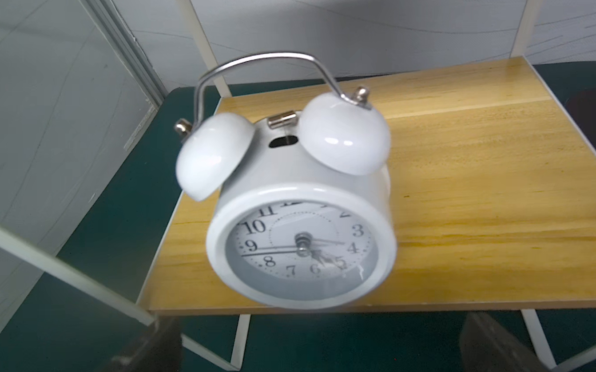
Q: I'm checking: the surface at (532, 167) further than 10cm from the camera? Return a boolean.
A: True
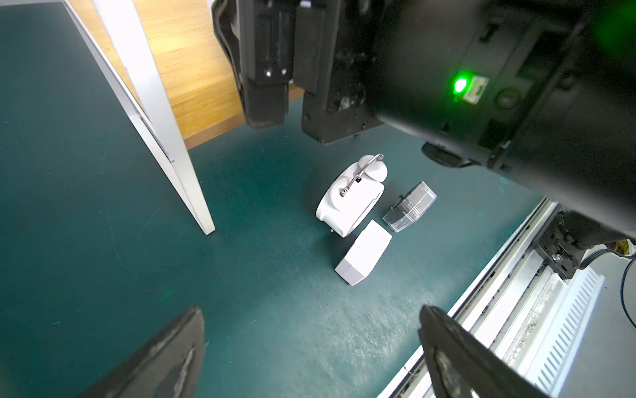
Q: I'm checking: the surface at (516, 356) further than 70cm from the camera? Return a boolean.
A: False
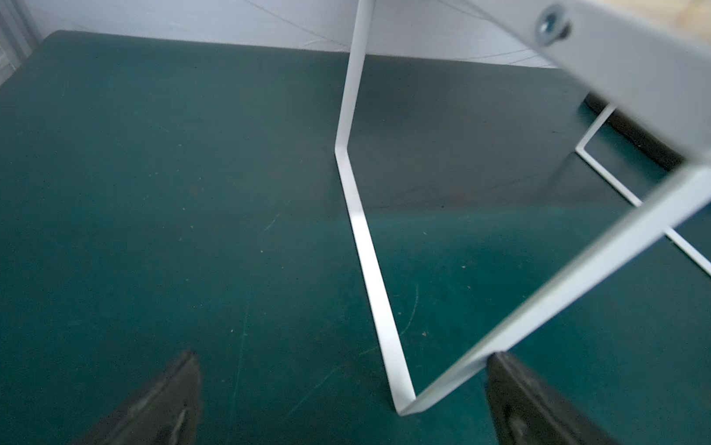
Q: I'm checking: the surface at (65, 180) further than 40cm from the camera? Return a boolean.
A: False
